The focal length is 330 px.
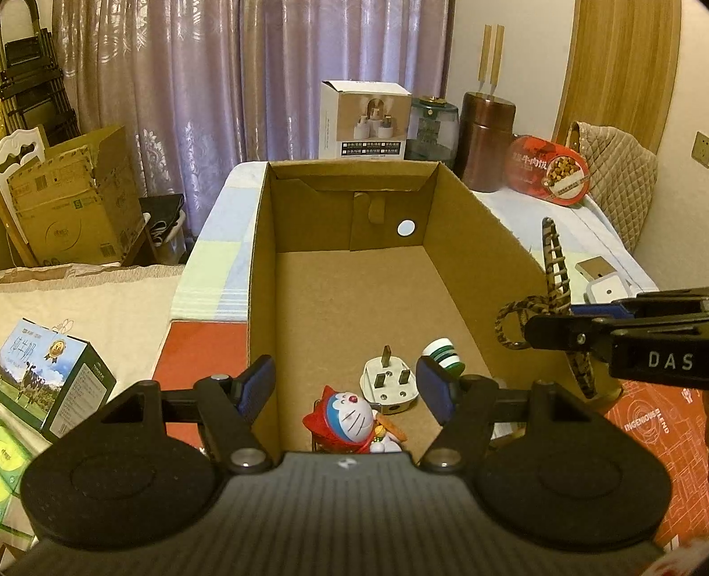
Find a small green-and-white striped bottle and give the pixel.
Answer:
(444, 353)

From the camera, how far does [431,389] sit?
11.9 cm

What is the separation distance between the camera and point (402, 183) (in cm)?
38.7

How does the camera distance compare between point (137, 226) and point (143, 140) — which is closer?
point (137, 226)

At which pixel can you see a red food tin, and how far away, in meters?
(550, 168), 0.598 meters

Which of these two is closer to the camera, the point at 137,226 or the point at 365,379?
the point at 365,379

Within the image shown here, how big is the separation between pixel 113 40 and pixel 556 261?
1.764m

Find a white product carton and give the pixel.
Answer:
(367,121)

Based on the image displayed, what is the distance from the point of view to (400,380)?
272 millimetres

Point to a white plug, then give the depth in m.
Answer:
[390,384], 0.274 m

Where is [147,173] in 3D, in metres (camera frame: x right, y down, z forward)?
(-1.045, -0.574, 1.380)

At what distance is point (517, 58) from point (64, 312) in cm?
145.8

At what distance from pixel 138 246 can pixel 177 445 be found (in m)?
1.235

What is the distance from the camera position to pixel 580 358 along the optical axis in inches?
5.89

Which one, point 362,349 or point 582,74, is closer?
point 362,349

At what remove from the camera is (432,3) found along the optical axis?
100.4 centimetres

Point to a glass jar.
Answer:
[434,130]

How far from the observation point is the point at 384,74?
1201 millimetres

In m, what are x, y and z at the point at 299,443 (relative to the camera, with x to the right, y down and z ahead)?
(-0.044, 0.126, 0.248)

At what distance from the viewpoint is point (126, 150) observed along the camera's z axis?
0.852 meters

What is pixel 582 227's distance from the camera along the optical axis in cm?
56.3

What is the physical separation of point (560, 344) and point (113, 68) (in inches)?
70.01

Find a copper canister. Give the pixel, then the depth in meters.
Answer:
[487, 141], 0.566 meters
